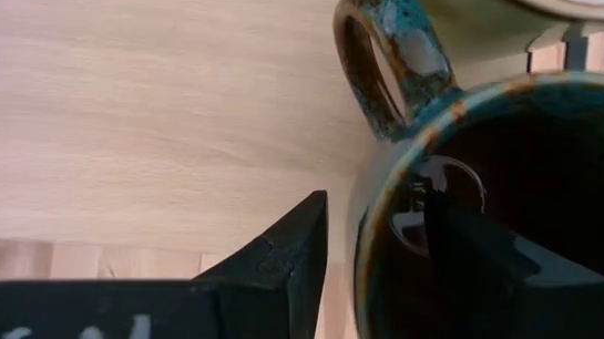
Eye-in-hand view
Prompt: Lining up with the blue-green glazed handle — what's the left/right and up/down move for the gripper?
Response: 0 mm right / 45 mm up.

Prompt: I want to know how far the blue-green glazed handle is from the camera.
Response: Approximately 91 mm.

